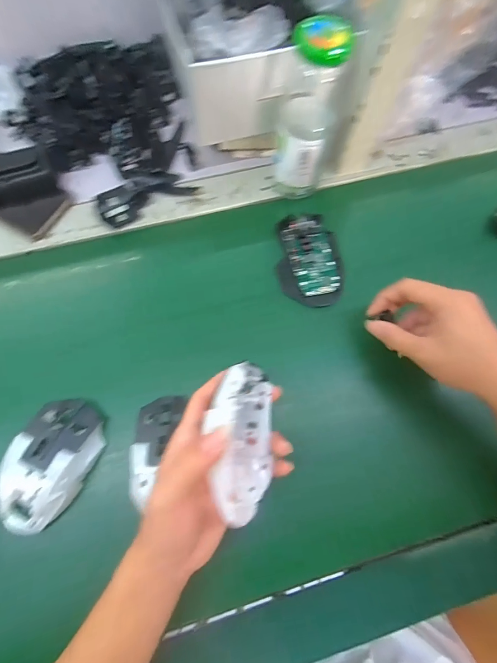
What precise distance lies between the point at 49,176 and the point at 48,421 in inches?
11.49

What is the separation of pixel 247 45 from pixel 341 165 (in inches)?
6.46

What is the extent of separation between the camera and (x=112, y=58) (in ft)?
1.40

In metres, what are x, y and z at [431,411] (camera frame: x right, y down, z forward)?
(0.211, 0.092, 0.380)

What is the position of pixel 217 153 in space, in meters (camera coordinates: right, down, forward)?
(-0.040, -0.230, 0.427)

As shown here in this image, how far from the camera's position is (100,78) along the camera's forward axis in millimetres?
409

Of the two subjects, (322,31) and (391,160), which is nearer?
(322,31)

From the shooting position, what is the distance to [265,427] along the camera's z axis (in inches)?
10.79

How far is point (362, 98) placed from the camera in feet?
1.08

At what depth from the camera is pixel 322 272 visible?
1.240 feet

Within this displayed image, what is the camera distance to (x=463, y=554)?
299mm

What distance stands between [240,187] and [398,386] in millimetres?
317

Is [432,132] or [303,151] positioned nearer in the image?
[303,151]

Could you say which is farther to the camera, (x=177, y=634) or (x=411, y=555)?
(x=411, y=555)

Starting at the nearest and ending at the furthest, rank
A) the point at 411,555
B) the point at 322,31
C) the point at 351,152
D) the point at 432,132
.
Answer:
the point at 322,31, the point at 411,555, the point at 351,152, the point at 432,132

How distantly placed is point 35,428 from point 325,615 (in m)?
0.31

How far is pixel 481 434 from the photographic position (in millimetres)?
345

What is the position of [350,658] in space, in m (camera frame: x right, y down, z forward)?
(0.091, 0.292, 0.295)

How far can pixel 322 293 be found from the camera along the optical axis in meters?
0.37

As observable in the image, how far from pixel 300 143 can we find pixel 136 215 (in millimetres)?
205

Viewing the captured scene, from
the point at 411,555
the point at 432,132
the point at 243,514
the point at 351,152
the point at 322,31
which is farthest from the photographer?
the point at 432,132

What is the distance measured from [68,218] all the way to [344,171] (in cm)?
34.6

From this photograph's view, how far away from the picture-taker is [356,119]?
35.3 centimetres
